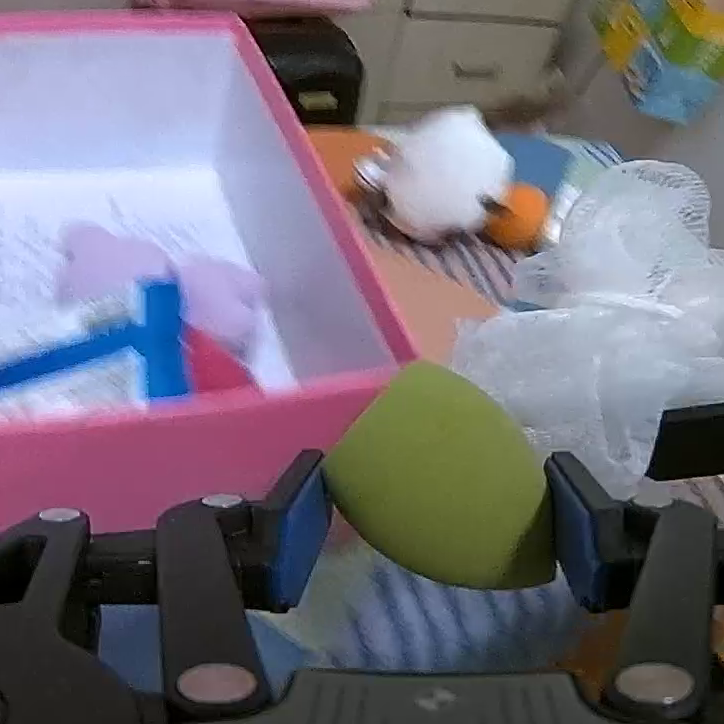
In a depth visualization where nearer surfaces are drawn brighter, which would appear darker, the green teardrop-shaped sponge at (435,477) or the orange egg-shaped sponge at (513,228)?
The orange egg-shaped sponge.
Would the green teardrop-shaped sponge at (435,477) need a longer hook than the orange egg-shaped sponge at (513,228) to pull it in to the camera?
No.
To push the orange egg-shaped sponge at (513,228) out of the shot without it ever being centred, should the camera turn left or right?
Left.
